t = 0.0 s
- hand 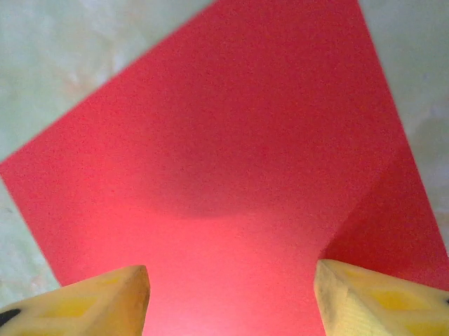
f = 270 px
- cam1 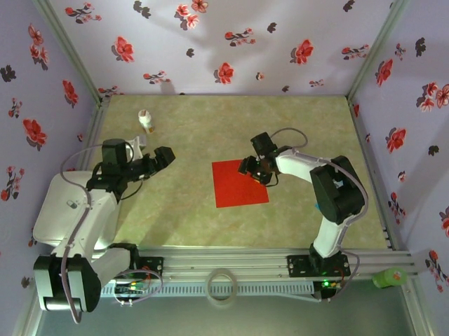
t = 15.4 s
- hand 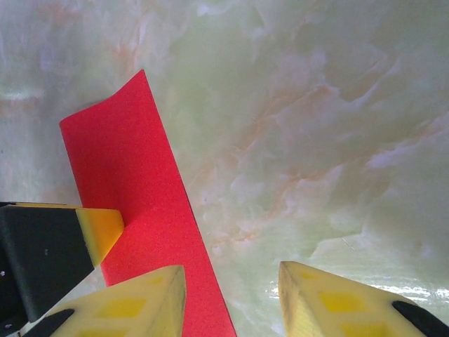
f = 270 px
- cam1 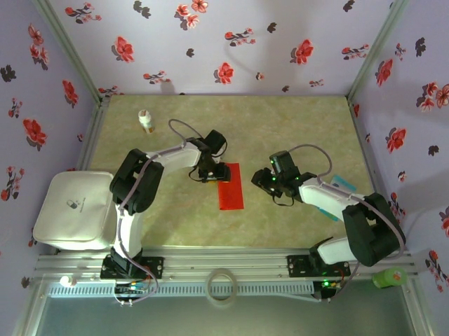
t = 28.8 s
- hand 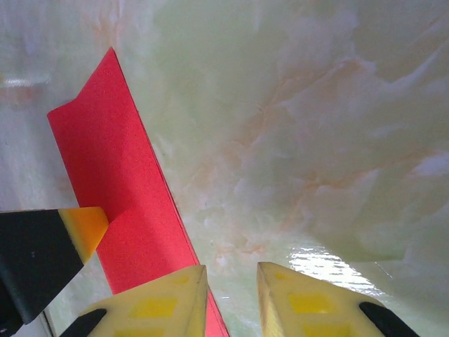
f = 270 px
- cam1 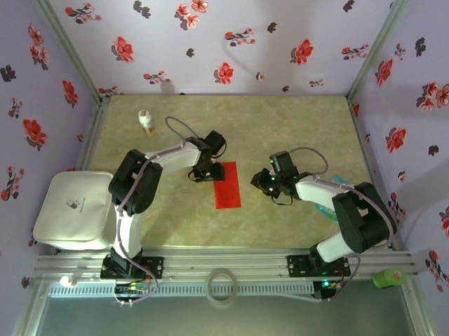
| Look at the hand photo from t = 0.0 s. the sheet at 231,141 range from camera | 9 centimetres |
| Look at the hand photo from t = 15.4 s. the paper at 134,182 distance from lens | 19 centimetres |
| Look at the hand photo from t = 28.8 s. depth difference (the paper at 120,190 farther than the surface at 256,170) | 7 centimetres |
